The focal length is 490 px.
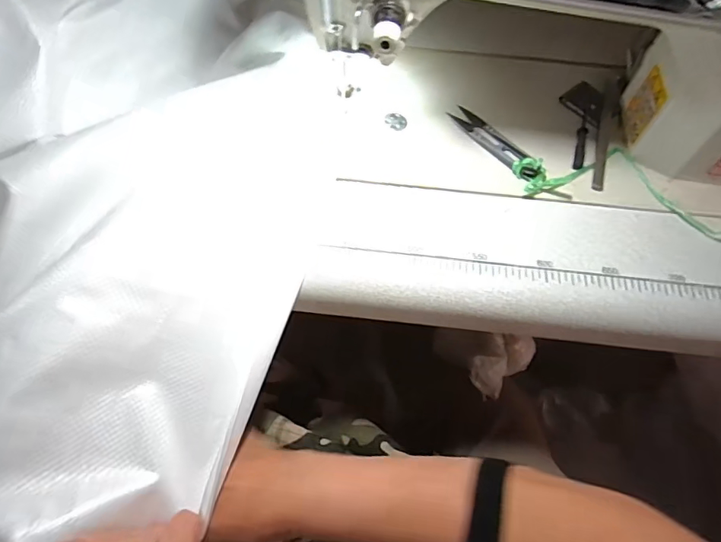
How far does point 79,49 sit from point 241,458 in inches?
14.26

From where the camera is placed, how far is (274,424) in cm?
47.9

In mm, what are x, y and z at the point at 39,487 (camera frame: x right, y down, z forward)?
(-177, 119, 267)

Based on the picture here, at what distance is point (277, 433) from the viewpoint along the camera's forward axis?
0.475m

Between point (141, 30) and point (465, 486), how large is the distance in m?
0.458

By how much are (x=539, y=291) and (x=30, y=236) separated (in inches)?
14.25

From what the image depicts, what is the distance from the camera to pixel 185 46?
45.8cm

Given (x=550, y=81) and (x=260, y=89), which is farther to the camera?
(x=550, y=81)

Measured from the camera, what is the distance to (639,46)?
43.8 cm

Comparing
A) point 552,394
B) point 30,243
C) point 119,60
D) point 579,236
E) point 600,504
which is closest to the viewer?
point 600,504

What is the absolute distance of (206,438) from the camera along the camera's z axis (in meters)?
0.317

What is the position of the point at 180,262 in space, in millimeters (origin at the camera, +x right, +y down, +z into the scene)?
(-124, -6, 334)

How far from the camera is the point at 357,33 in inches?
13.10

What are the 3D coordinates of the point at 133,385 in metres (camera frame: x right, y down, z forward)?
(-0.142, 0.072, 0.304)

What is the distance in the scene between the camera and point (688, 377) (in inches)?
27.09

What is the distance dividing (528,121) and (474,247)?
15.2 cm

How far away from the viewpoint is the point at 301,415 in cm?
50.8

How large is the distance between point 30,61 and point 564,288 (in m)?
0.427

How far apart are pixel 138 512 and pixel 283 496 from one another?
3.33 inches

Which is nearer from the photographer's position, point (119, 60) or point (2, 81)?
point (2, 81)

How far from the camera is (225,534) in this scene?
0.310 meters

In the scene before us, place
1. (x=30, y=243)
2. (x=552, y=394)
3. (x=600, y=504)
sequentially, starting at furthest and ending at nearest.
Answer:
(x=552, y=394) → (x=30, y=243) → (x=600, y=504)

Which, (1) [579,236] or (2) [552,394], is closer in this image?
(1) [579,236]
